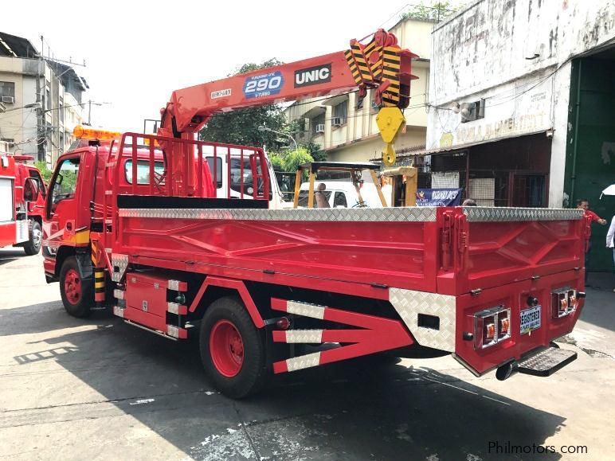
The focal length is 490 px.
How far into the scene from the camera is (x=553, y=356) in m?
3.57

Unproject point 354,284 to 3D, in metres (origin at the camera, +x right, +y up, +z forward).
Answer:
(0.30, -0.35, 3.15)

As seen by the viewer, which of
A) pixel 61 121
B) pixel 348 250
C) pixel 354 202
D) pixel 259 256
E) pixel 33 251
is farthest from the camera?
pixel 61 121

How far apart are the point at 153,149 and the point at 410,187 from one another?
3371 millimetres

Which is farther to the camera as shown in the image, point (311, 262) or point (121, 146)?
point (121, 146)

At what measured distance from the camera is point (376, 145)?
2395cm

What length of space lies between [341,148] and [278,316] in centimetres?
2517

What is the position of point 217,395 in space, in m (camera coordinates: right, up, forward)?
(-0.80, -1.46, 4.31)

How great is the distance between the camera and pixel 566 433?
3.66 m

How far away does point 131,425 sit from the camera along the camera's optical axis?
3.69m

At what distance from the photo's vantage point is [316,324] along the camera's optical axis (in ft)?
12.3

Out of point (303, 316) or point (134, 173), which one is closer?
point (303, 316)

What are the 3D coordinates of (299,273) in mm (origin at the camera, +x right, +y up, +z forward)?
(-54, -307, 3477)

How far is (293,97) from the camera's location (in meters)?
5.20

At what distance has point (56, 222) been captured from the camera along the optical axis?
7.17 m

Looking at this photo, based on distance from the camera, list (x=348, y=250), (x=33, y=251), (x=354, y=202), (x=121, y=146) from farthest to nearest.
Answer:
1. (x=33, y=251)
2. (x=354, y=202)
3. (x=121, y=146)
4. (x=348, y=250)

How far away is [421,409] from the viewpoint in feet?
13.3

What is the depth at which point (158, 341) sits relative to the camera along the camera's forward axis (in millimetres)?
6027

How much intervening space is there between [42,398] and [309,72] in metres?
3.94

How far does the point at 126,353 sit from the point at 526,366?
4.21 meters

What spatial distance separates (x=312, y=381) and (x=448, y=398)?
1.25m

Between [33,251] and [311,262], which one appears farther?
[33,251]

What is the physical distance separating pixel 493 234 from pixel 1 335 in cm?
621
